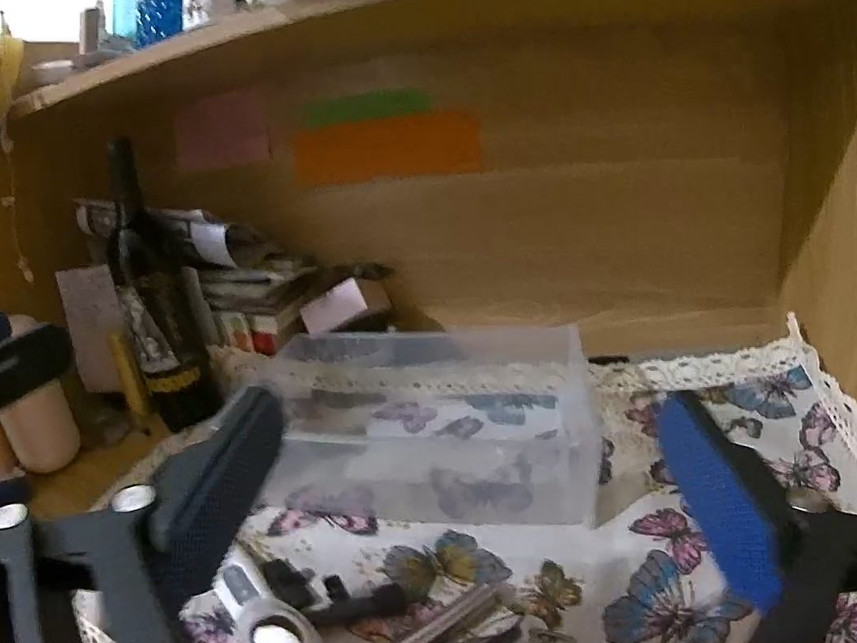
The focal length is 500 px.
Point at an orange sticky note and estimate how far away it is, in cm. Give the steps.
Pixel: (439, 141)
Edges: (384, 118), (389, 177)
Size in pixels = sqrt((389 - 384)**2 + (177 - 118)**2) = 59 px
Physical size ~ 6.2 cm
Distance = focal length * physical size / size in pixels = 500 * 6.2 / 59 = 52.5 cm
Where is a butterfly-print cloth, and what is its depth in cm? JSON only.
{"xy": [636, 586], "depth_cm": 23.1}
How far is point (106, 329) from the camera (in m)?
0.449
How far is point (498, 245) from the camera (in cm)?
51.8
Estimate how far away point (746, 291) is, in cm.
48.2
